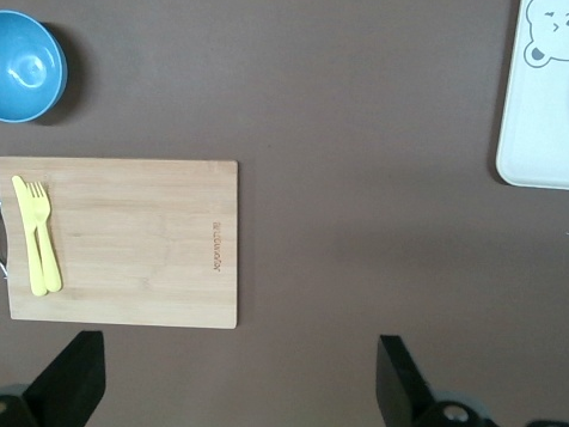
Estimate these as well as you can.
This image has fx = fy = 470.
[request] If the robot shifts sideways to the camera's left, does it go toward or away from the wooden cutting board seen at [142, 231]?
[reply] toward
[request] When adding a border on one side to centre the wooden cutting board seen at [142, 231], which side gets the border, right or left?
[reply] left
